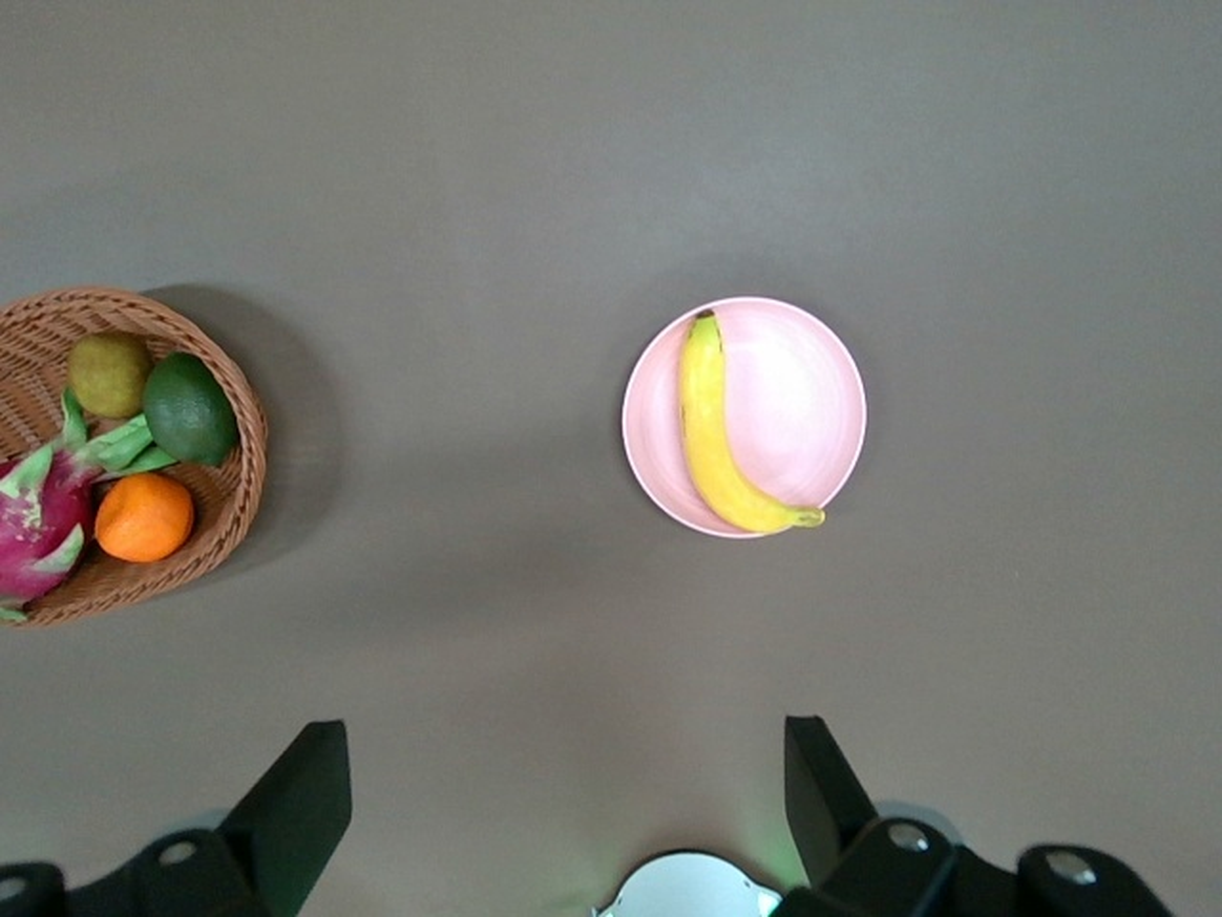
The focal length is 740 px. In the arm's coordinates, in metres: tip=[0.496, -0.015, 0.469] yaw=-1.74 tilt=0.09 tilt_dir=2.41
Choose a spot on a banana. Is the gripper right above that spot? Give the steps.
Banana: at (722, 486)
Spot straight below the gripper: (624, 427)
Error right in the picture ≈ 0.079 m
Error up in the picture ≈ -0.045 m
Picture right, in the arm's axes = (cos(yaw), sin(yaw)) = (cos(-1.74), sin(-1.74)) = (-0.168, -0.986)
Picture up, in the arm's axes = (-sin(yaw), cos(yaw)) = (0.986, -0.168)
Move = error right × picture right + error up × picture up = 0.079 × (-0.168, -0.986) + (-0.045) × (0.986, -0.168) = (-0.058, -0.070) m
New position = tip + move = (0.496, -0.015) + (-0.058, -0.070) = (0.438, -0.085) m
Distance to move = √((-0.058)² + (-0.070)²) = 0.091 m
Lined up (within 0.02 m)? 0.091 ≥ 0.02, so no
